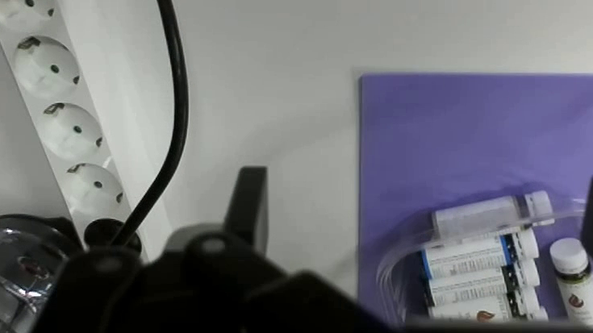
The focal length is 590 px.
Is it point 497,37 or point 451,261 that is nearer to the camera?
point 497,37

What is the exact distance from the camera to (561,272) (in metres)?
0.394

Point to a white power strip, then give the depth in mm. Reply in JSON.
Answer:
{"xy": [54, 65], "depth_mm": 355}

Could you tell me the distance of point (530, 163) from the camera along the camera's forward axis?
37.8cm

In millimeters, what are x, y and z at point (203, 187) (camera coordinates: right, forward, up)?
(-65, 421, -14)

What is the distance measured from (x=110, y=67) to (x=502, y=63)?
0.796 ft

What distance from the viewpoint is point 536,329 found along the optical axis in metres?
0.097

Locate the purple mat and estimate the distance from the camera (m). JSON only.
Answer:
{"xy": [484, 122], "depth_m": 0.368}

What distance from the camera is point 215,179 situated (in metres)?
0.417

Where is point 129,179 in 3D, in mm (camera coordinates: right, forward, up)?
(-113, 407, -8)

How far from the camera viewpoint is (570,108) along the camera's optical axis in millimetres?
356

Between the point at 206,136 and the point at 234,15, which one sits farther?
the point at 206,136

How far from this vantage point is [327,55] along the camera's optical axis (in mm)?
360

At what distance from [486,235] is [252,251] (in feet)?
0.978

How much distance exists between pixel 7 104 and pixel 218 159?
148 mm

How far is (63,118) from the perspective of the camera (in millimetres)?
372

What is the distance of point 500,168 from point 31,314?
314mm

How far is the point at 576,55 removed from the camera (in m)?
0.340

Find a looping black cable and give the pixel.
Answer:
(174, 49)
